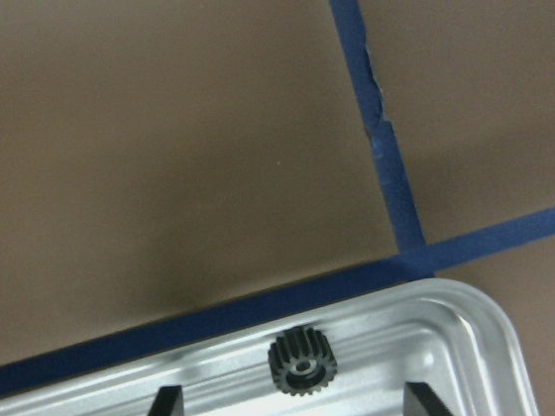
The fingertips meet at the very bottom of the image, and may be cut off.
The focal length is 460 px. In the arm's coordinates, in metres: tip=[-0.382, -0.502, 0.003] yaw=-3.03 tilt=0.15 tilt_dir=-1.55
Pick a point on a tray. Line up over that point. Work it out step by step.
Tray: pixel (479, 316)
Spot straight below the gripper: (290, 397)
Gap right in the image ≈ 0.066 m
Gap up in the image ≈ 0.029 m
Image right, in the arm's axes = (cos(yaw), sin(yaw)) = (cos(-3.03), sin(-3.03)) = (-0.994, -0.111)
Image up, in the arm's axes = (-sin(yaw), cos(yaw)) = (0.111, -0.994)
Move = gap right · image right + gap up · image up = 0.066 · (-0.994, -0.111) + 0.029 · (0.111, -0.994) = (-0.062, -0.036) m
Target = tip + move = (-0.382, -0.502) + (-0.062, -0.036) = (-0.444, -0.538) m
Distance to move = √((-0.062)² + (-0.036)²) = 0.072 m
Lined up to begin with (within 0.02 m)? 0.072 ≥ 0.02, so no
